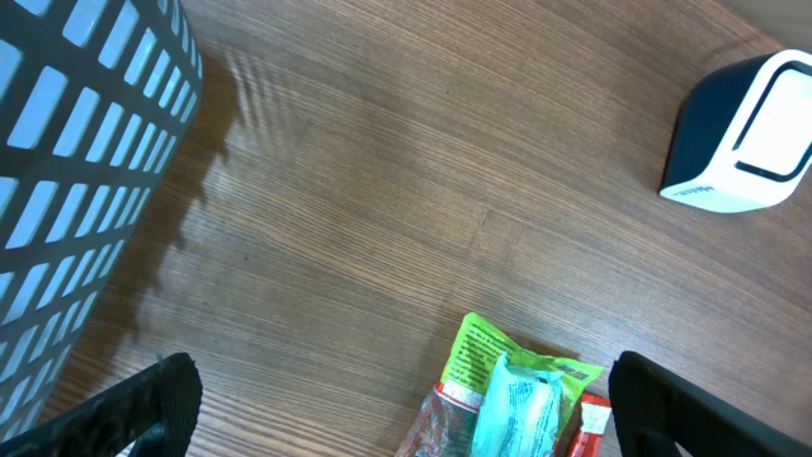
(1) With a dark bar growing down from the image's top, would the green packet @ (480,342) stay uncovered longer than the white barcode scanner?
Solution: yes
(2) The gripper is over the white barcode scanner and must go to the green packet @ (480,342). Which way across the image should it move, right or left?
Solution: left
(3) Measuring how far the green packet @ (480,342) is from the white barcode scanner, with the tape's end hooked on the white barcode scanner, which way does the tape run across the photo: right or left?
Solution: left
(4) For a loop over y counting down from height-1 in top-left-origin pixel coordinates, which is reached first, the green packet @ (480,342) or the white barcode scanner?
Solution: the green packet
